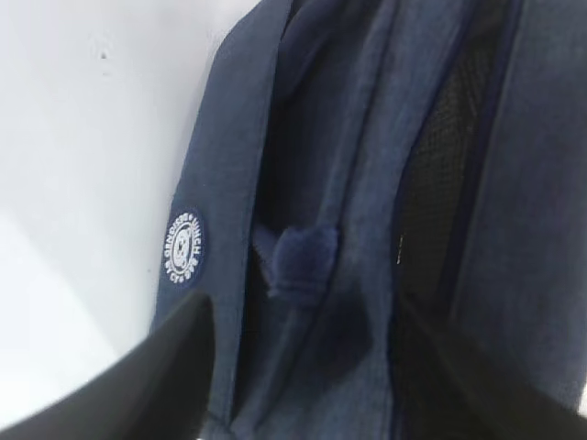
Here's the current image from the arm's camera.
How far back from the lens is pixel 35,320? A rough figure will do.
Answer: 24 centimetres
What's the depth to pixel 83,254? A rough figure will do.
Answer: 26 centimetres
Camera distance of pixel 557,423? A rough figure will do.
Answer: 6 centimetres
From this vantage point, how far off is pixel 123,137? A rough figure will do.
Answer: 28 centimetres
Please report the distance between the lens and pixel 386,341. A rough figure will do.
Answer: 11 centimetres
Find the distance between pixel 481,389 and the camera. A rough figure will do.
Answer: 7 centimetres
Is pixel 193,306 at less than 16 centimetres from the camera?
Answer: yep
